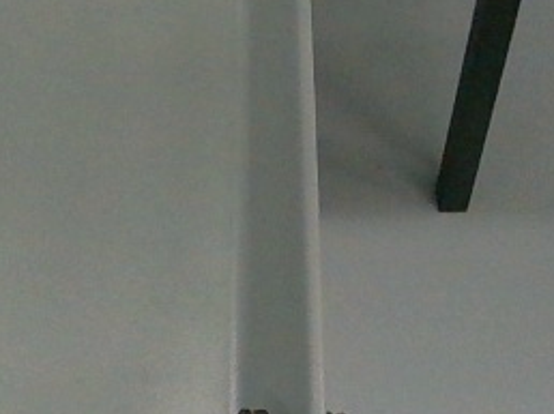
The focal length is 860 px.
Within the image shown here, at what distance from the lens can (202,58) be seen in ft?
0.446

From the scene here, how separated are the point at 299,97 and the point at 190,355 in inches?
1.41

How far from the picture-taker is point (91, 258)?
117mm

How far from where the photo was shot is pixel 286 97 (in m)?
0.112

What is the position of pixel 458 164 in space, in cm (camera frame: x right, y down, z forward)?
(21.4, -5.0, 104.7)

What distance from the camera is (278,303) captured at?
0.099m

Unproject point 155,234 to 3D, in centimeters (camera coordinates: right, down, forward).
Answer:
(-1.7, 0.4, 12.0)

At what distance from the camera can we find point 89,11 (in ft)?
0.458

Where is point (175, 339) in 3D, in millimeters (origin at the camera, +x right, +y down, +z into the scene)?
(-13, 18, 112)

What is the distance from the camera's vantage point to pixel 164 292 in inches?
4.55

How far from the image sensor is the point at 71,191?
12.2 centimetres

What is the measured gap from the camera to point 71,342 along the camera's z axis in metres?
0.110

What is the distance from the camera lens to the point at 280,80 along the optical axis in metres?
0.117

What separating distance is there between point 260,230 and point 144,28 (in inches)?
1.78
